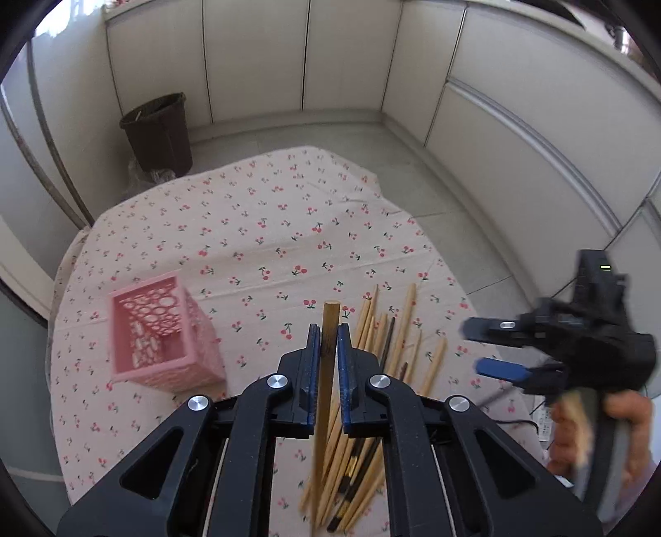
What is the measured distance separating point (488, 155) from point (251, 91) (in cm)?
93.1

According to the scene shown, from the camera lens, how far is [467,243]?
73.6 cm

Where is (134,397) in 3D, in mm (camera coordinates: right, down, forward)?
(-219, 142, 192)

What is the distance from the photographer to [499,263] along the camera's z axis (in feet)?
2.308

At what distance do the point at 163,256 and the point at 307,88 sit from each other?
0.992 m

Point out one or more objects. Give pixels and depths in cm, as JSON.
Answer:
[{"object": "pink holder", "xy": [159, 331], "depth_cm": 22.3}, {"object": "cherry-print tablecloth", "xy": [256, 231], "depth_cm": 32.6}, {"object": "brown waste bin", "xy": [159, 132], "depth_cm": 60.1}, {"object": "single bamboo chopstick", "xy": [331, 331], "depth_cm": 12.0}]

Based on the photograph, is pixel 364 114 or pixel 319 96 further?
pixel 364 114

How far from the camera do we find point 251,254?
1.009 ft

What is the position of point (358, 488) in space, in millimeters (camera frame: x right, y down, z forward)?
(26, 205, 172)

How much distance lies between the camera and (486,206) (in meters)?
0.701

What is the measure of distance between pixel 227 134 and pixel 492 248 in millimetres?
1173

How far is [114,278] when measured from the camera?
26.7 centimetres

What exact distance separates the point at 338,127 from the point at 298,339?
1.132 metres

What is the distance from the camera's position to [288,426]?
6.6 cm

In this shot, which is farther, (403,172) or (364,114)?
(364,114)

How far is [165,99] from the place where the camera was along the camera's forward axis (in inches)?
26.09

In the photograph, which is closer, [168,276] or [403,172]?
[168,276]

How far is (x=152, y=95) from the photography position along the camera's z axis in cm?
64.7
